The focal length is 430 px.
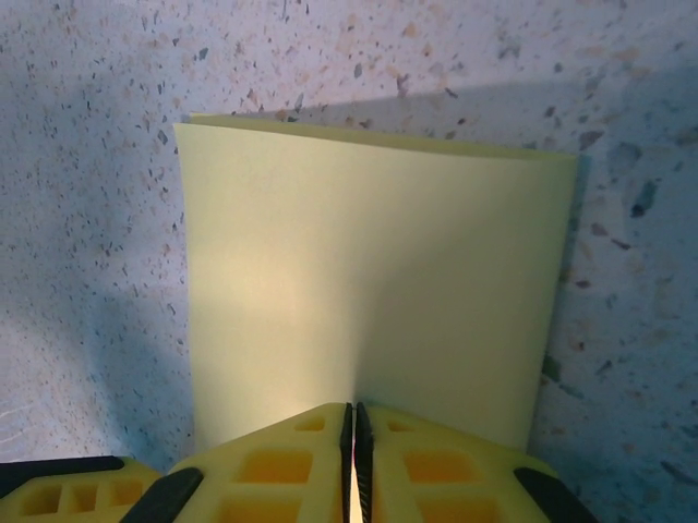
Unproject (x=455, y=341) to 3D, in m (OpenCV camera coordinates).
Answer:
(0.018, 0.013, 0.075)

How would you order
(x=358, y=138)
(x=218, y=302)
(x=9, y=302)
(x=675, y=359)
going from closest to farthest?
(x=675, y=359), (x=358, y=138), (x=218, y=302), (x=9, y=302)

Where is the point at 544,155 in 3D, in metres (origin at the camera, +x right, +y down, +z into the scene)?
(0.028, -0.016, 0.061)

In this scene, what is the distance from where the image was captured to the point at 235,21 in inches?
3.70

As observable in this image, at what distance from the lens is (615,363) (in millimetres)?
62

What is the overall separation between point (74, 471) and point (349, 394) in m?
0.107

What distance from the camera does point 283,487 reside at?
0.061 metres

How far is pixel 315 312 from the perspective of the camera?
96 mm

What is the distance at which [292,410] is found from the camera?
0.357 ft

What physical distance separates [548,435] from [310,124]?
7.2 cm

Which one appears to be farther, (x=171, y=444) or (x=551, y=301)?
(x=171, y=444)

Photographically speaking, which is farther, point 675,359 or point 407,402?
point 407,402

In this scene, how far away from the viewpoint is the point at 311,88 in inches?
3.35

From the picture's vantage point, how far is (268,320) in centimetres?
10.7

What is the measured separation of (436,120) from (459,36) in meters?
0.013

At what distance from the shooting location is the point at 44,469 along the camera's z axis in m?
0.136

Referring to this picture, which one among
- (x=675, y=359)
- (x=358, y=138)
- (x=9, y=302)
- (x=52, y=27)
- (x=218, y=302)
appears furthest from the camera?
(x=9, y=302)

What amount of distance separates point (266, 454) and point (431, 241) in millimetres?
45

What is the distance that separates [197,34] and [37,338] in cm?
20.0

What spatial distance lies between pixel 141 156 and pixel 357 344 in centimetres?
8.9

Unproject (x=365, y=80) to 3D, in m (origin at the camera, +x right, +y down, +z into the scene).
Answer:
(0.003, -0.034, 0.077)

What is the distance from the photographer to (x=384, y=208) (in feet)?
0.257
